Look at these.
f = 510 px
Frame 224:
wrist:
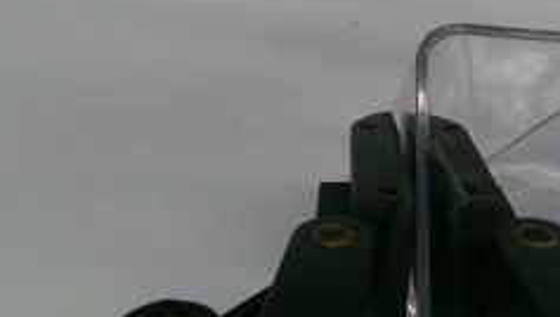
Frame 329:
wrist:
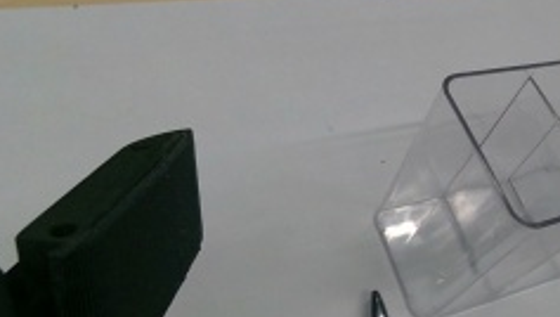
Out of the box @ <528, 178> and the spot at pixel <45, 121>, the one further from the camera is the spot at pixel <45, 121>.
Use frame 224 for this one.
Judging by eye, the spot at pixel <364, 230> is 74 millimetres from the camera.
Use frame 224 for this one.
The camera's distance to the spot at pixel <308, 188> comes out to 177 millimetres.
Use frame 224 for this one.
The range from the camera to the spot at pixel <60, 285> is 162 millimetres.
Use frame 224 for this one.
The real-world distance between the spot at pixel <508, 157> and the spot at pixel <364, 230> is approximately 136 millimetres.
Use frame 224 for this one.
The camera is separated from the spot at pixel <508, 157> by 187 millimetres.
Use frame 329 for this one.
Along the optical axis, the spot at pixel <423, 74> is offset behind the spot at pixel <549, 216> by 107 millimetres.
